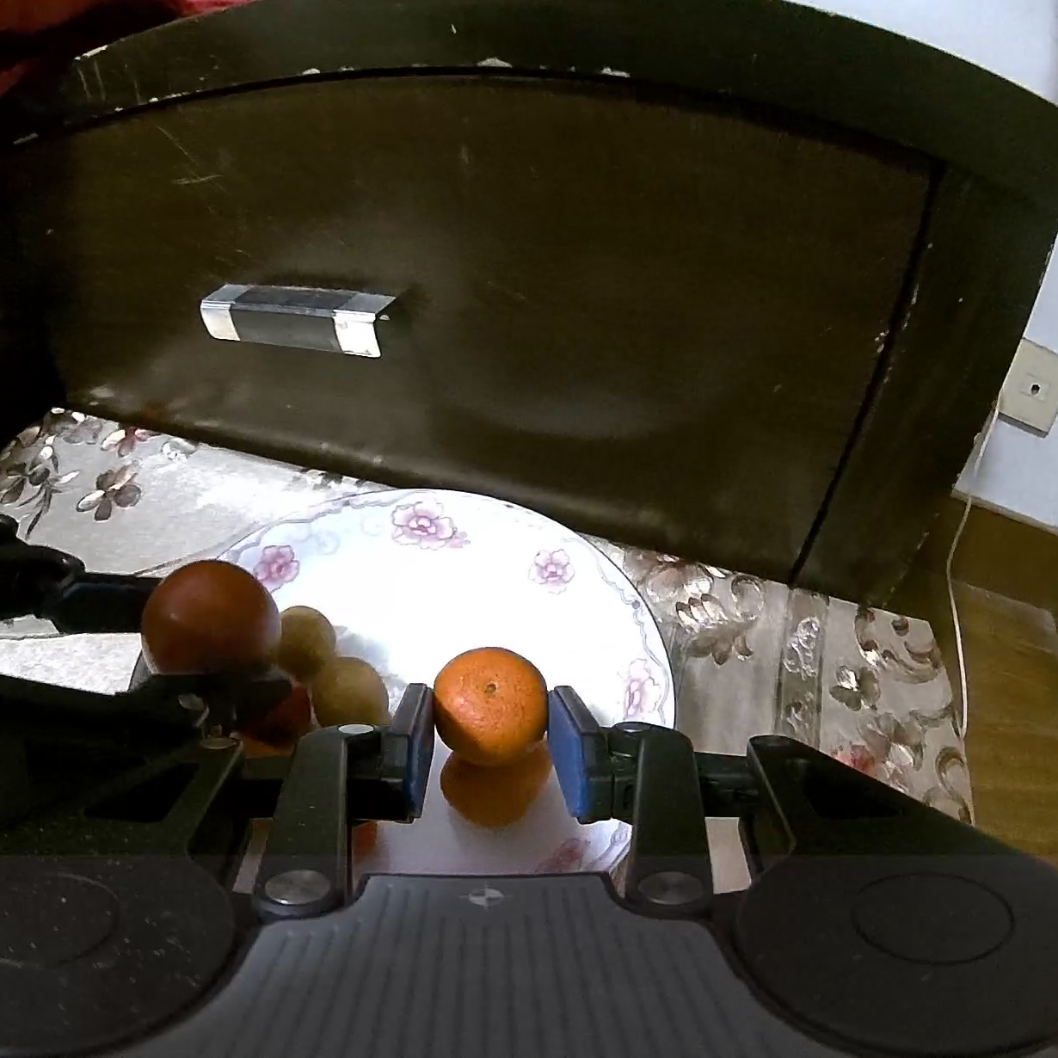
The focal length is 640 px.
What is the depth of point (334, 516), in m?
0.250
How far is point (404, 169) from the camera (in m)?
0.192
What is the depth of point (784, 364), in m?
0.194
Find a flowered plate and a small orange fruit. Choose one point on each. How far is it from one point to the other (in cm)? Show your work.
Flowered plate: pixel (421, 578), depth: about 25.0 cm
Small orange fruit: pixel (487, 694), depth: about 13.2 cm
Offset across the image: about 3.3 cm
Depth offset = 25.0 - 13.2 = 11.8 cm
Distance = sqrt(offset across the image^2 + depth offset^2) = sqrt(3.3^2 + 11.8^2) = 12.3 cm
